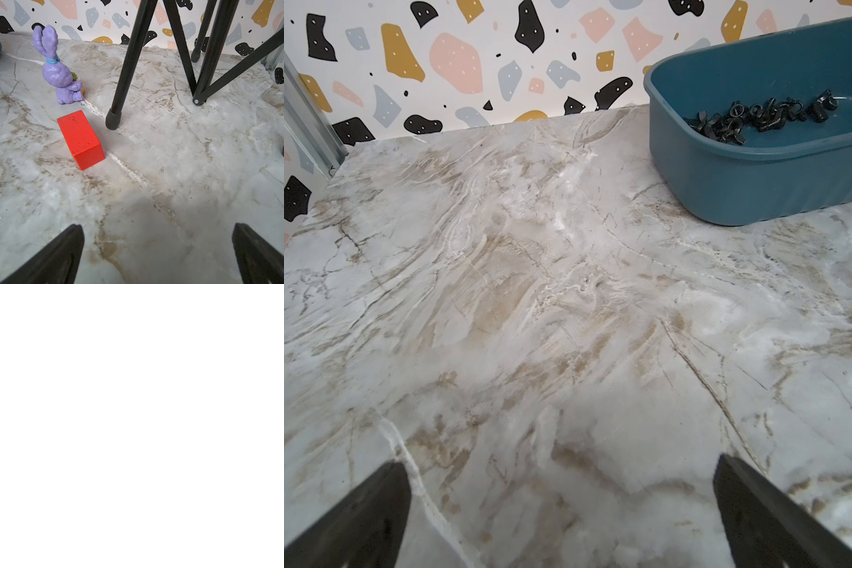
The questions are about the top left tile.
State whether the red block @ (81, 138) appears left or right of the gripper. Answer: left
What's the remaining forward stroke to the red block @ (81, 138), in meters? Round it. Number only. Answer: 0.08
